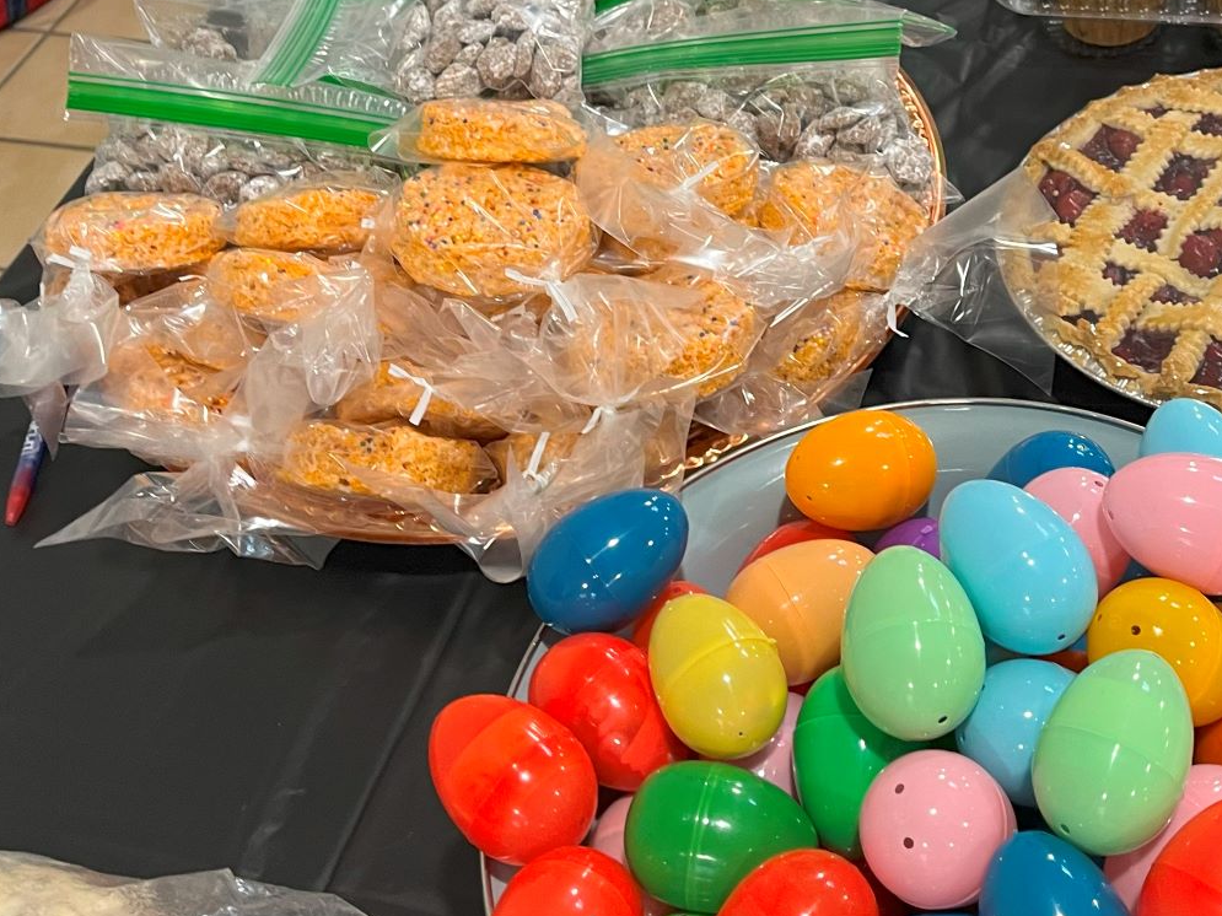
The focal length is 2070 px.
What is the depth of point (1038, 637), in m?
0.642
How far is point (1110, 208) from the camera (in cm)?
85.8
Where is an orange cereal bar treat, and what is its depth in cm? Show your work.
Position in the image: (380, 459)
Edge pixels: (284, 454), (490, 464)
Size in the image = √((490 - 284)² + (464 - 454)²) = 206 px
True size ≈ 7.7 cm
Depth = focal length · true size / size in the image = 2070 · 7.7 / 206 = 77.4 cm
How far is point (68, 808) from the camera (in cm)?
74.7
